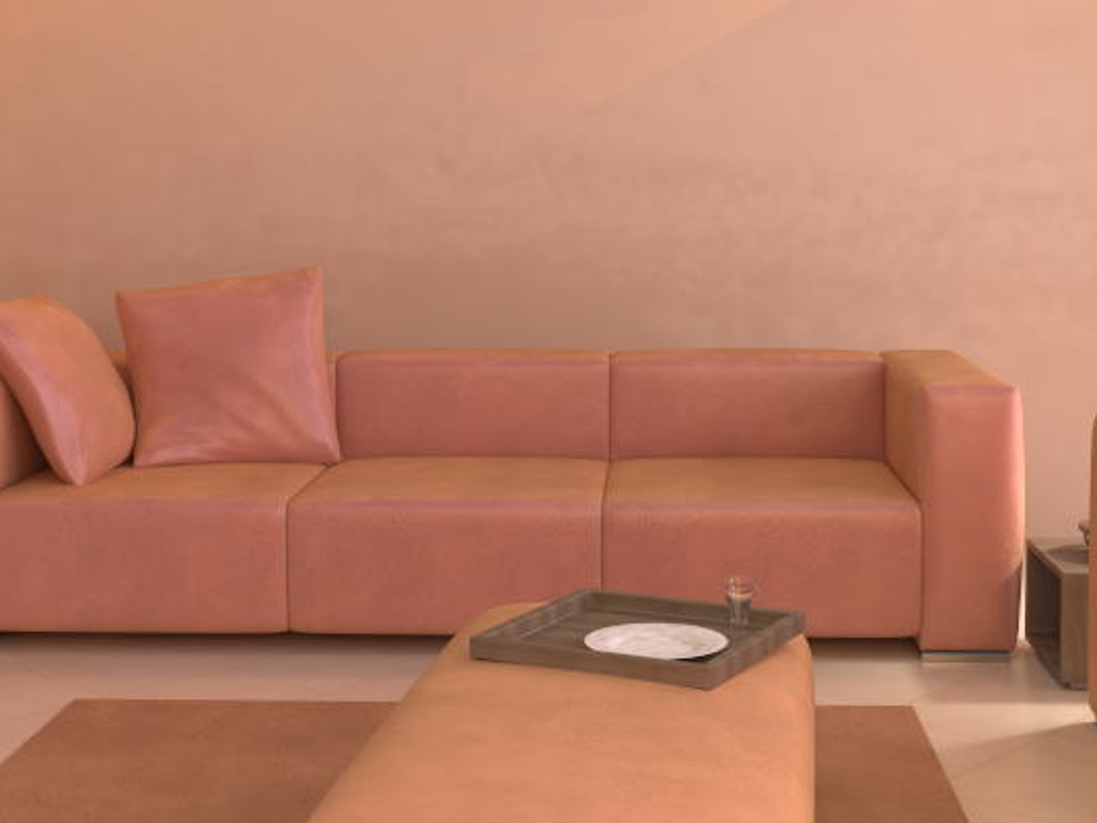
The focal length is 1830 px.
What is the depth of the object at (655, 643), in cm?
305.5
